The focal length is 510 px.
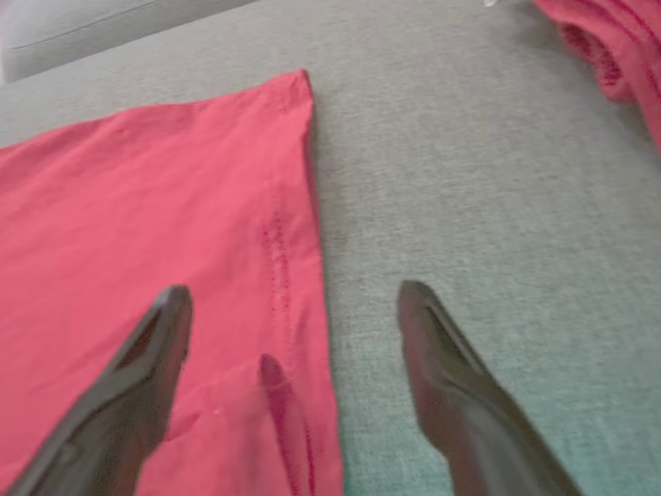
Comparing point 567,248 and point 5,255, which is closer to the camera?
point 567,248

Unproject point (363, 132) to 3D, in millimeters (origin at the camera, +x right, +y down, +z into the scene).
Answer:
(12, -45, 201)

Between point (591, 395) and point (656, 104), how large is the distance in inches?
3.47

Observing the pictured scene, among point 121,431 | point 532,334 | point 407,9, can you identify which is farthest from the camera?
point 407,9

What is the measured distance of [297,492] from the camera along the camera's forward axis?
112 millimetres

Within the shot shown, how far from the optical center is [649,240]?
14.7cm

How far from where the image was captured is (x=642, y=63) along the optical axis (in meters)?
0.153

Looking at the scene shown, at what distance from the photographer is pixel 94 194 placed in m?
0.208

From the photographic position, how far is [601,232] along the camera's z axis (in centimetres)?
15.2

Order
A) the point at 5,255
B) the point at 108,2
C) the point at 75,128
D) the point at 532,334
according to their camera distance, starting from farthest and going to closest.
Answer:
the point at 108,2, the point at 75,128, the point at 5,255, the point at 532,334

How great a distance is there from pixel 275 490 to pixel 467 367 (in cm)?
5.6

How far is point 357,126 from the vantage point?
0.670ft

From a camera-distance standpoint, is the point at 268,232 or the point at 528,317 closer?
the point at 528,317

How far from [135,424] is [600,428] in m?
0.104

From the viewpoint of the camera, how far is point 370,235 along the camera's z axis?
0.549 ft

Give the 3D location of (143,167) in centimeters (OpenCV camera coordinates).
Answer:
(-8.0, -3.4, 21.2)

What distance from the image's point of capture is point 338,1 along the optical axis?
11.63 inches

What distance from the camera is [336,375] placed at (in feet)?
0.460

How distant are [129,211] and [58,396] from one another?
77 millimetres

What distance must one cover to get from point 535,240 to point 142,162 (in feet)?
0.517

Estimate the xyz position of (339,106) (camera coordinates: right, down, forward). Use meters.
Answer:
(0.003, -0.059, 0.215)

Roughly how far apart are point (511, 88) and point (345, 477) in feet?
0.502

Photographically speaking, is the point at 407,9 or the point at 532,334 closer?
the point at 532,334
